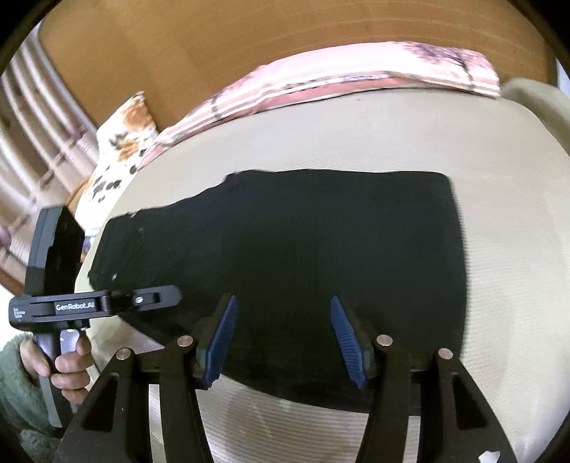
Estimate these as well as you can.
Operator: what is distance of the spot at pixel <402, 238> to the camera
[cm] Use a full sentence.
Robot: The camera sees the spot at pixel <402, 238> at a depth of 17.0 cm.
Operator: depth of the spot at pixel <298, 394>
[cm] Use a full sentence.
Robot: From where the picture was taken, the spot at pixel <298, 394> is about 13.2 cm away.
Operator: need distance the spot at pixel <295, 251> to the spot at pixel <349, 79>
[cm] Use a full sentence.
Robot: Going straight from the spot at pixel <295, 251> to the spot at pixel <349, 79> covers 36.1 cm.
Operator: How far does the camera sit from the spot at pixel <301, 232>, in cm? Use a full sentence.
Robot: The photo places the spot at pixel <301, 232> at a depth of 21.3 cm.
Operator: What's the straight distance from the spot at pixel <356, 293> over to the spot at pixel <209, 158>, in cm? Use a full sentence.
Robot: The Euclidean distance from the spot at pixel <356, 293> to the spot at pixel <209, 158> measures 37.6 cm.
